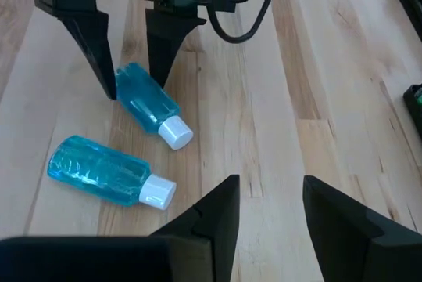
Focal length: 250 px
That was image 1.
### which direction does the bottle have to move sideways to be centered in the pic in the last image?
Right.

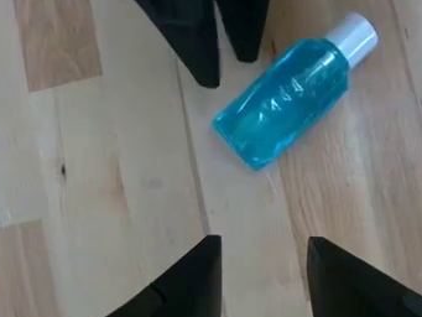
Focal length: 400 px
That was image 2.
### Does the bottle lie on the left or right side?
Right.

